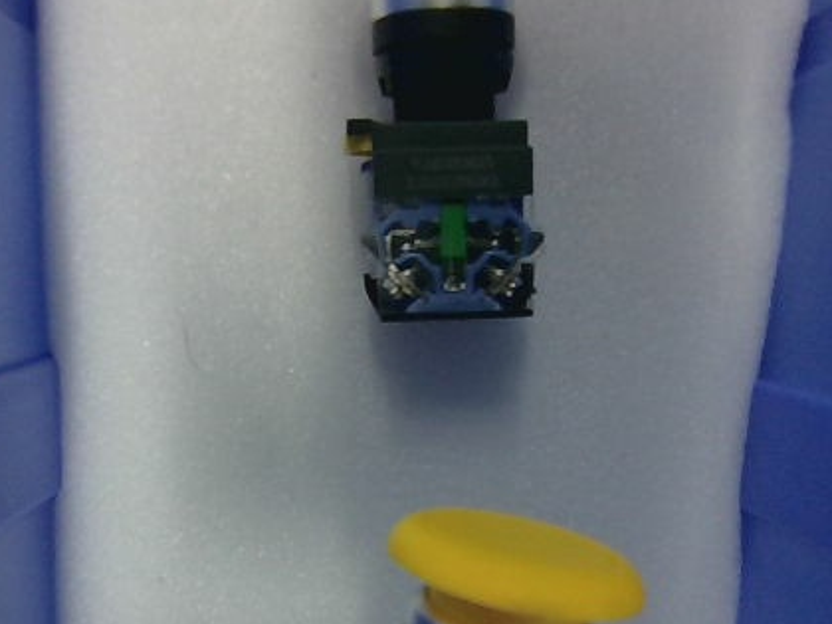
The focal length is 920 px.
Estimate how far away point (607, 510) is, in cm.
22.9
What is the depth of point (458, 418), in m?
0.23
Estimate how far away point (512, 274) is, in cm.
19.1
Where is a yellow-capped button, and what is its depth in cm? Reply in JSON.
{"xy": [535, 571], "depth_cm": 13.5}
